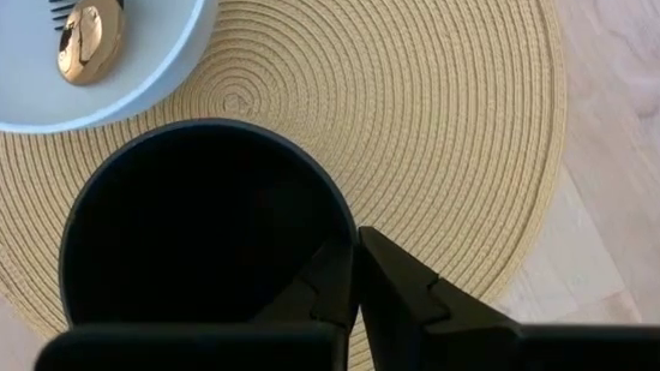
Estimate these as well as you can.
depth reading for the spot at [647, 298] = 22.1cm
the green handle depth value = No green handle visible
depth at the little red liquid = Not in frame
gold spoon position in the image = [90, 37]
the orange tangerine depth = Not visible
